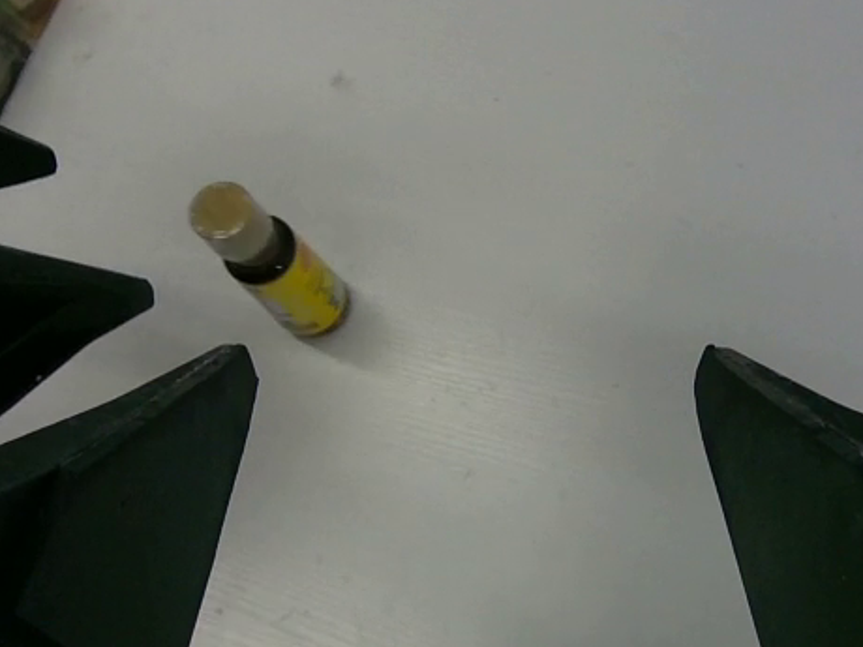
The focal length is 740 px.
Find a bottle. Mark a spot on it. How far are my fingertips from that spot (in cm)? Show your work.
Where the fingertips would meet: pixel (470, 361), depth ≈ 14.9 cm
Bottle: pixel (271, 261), depth ≈ 34.4 cm
Ahead = object depth - fingertip depth = 34.4 - 14.9 = 19.5 cm
Right of the fingertips ≈ -9.2 cm
Down from the fingertips ≈ -1.9 cm
Distance = √(ahead² + right² + down²) = √(19.5² + (-9.2)² + (-1.9)²) = 21.6 cm
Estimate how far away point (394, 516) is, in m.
0.409
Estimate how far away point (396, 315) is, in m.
0.448
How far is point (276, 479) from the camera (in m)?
0.421
